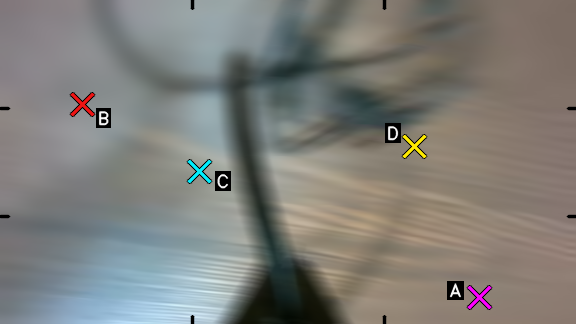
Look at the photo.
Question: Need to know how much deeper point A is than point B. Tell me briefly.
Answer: 6 inches, approximately.

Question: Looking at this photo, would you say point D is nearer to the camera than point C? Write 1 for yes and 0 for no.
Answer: 0

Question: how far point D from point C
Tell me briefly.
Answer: Roughly 8 inches.

